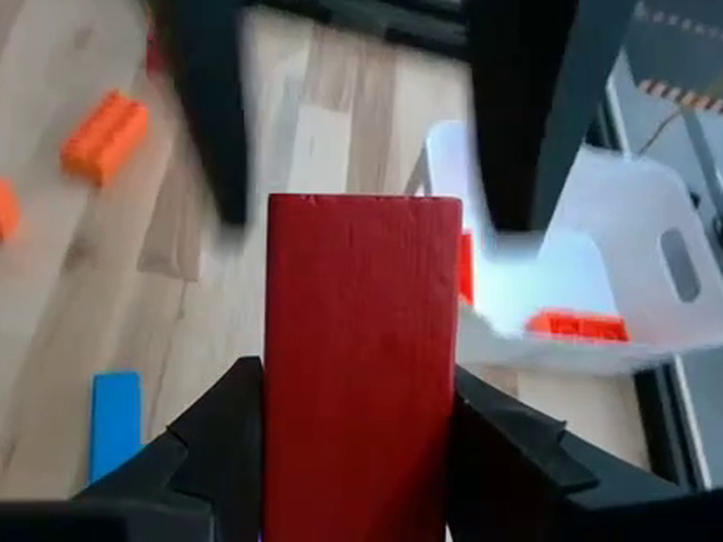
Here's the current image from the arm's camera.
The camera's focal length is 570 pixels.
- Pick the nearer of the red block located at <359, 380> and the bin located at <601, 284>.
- the red block
